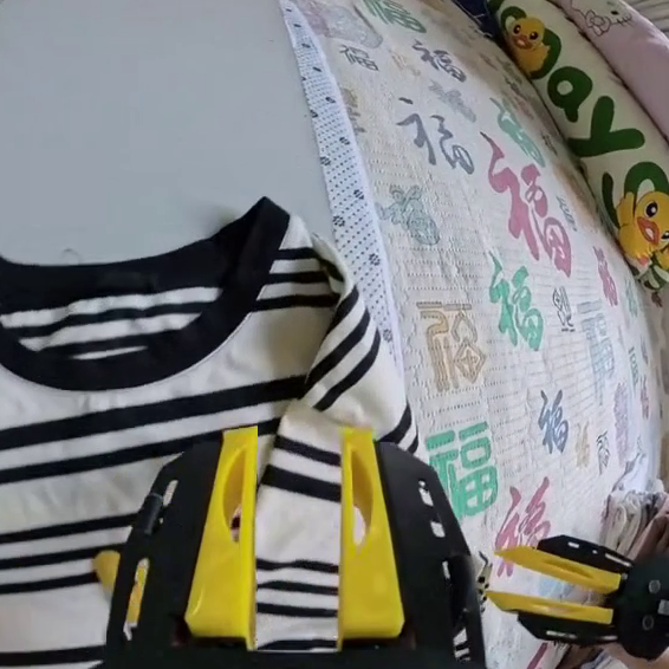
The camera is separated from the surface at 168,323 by 18.7 cm.
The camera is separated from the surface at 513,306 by 36.7 cm.
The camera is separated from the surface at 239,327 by 20.5 cm.
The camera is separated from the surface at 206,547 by 6.3 cm.
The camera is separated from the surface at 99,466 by 15.0 cm.
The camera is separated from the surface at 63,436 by 14.4 cm.
